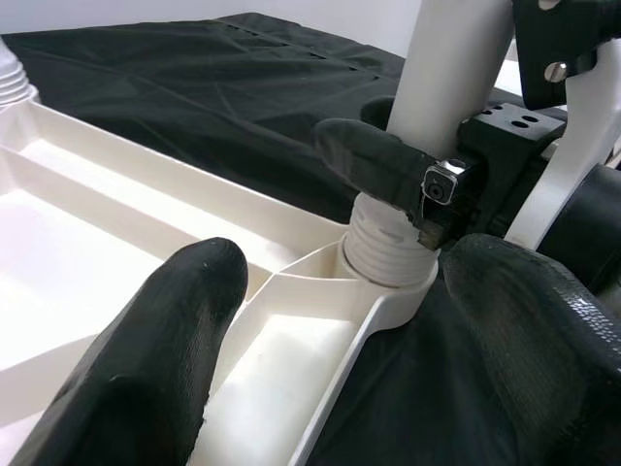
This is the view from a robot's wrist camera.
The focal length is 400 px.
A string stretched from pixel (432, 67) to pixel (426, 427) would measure 154 mm.
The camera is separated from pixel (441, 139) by 153 mm.
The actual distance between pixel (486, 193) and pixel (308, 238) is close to 124 mm.
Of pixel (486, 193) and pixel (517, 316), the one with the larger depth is pixel (486, 193).
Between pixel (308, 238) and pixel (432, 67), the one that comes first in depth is pixel (432, 67).
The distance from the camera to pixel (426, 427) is 178 mm.
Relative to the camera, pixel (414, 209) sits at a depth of 147 mm.
